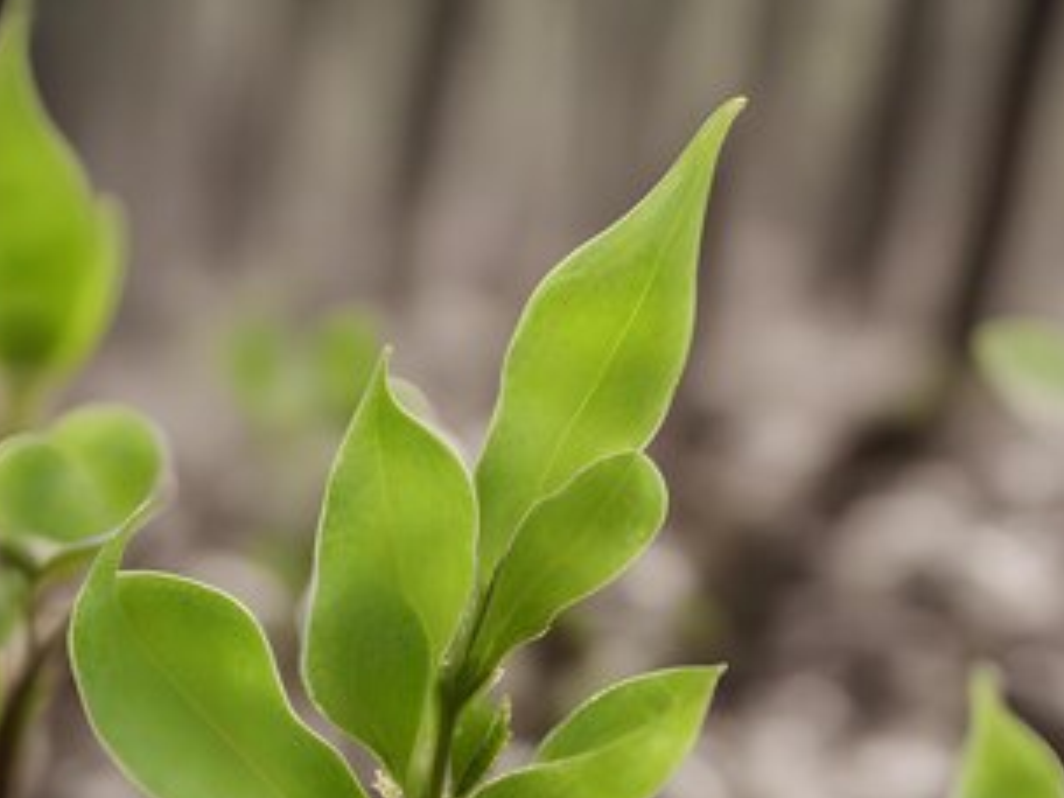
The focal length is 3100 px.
[request] Give me the range from the camera to the spot at (92, 460).
[reply] About 10.2 in
[request] Report the depth value at the green leaf at pixel (600, 348).
[reply] About 9.3 in
[request] What's the depth of the spot at (533, 369) in this frame?
[reply] About 9.3 in
[request] Compute the depth of the spot at (173, 750) in camera coordinates.
[reply] About 9.2 in
[request] Based on this photo, what's the distance between the green leaf at pixel (600, 348) and the spot at (533, 369)?
[reply] About 0.2 in
[request] what depth is the spot at (621, 295) at
[reply] About 9.2 in
[request] Estimate the real-world distance between the spot at (621, 295) and the spot at (92, 460).
[reply] About 2.0 in
